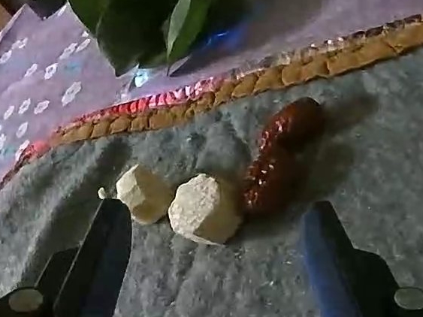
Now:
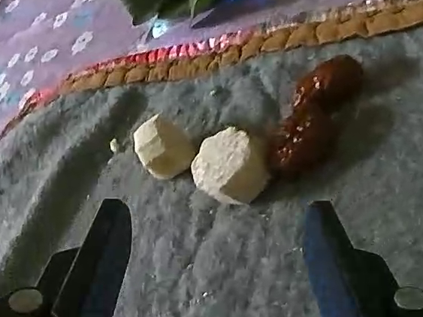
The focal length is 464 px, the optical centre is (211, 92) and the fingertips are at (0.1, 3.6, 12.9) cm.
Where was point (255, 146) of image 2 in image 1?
[224, 191]
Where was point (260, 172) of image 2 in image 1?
[230, 215]
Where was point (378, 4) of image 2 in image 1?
[338, 43]
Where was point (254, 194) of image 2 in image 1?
[226, 235]
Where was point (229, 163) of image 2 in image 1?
[201, 208]
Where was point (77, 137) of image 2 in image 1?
[68, 188]
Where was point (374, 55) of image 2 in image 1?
[335, 94]
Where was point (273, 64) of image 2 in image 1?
[242, 110]
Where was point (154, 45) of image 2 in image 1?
[135, 95]
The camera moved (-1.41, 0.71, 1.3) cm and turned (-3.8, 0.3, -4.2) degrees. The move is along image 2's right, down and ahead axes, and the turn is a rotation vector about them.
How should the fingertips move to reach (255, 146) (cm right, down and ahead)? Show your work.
In image 1: (224, 191)
Lens distortion: small
With the camera's turn undone = (224, 191) rotated by (3.8, -0.3, 4.2) degrees = (215, 160)
Disparity in x = 215 - 255 = -40 px
Pixels from centre = 215 - 211 = 4 px
Depth = (focal length × move right - pixels from centre × move ahead) / disparity = (464 × (-1.41) - 4 × 1.3) / (-40) = (-654.24 - 5.2) / (-40) = -659.44 / (-40) = 16.5 cm
Right of the camera = (x - centre x) × depth / focal length = (255 - 211) × 16.5 / 464 = 1.6 cm
Down from the camera = (y - centre y) × depth / focal length = (146 - 92) × 16.5 / 464 = 1.9 cm
Offset = (right, down, depth) - fingertips = (1.6, 1.9, 16.5) - (0.1, 3.6, 12.9) = (1.5, -1.7, 3.6) cm
Between the fingers? no
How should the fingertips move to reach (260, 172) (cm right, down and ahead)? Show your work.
In image 1: (230, 215)
Lens distortion: small
With the camera's turn undone = (230, 215) rotated by (3.8, -0.3, 4.2) degrees = (219, 184)
Disparity in x = 219 - 260 = -41 px
Pixels from centre = 219 - 211 = 8 px
Depth = (focal length × move right - pixels from centre × move ahead) / disparity = (464 × (-1.41) - 8 × 1.3) / (-41) = (-654.24 - 10.4) / (-41) = -664.64 / (-41) = 16.2 cm
Right of the camera = (x - centre x) × depth / focal length = (260 - 211) × 16.2 / 464 = 1.7 cm
Down from the camera = (y - centre y) × depth / focal length = (172 - 92) × 16.2 / 464 = 2.8 cm
Offset = (right, down, depth) - fingertips = (1.7, 2.8, 16.2) - (0.1, 3.6, 12.9) = (1.6, -0.8, 3.3) cm
Between the fingers? no
